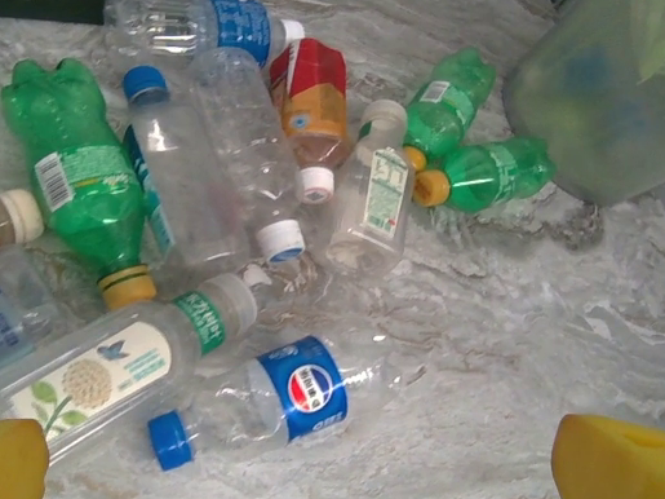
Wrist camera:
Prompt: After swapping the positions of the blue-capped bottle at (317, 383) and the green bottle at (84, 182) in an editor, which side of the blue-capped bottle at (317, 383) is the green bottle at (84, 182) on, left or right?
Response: Right

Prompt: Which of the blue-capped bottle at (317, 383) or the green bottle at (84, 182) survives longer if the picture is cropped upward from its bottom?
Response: The green bottle

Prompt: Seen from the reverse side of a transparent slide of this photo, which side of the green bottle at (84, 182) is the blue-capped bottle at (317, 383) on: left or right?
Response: Left

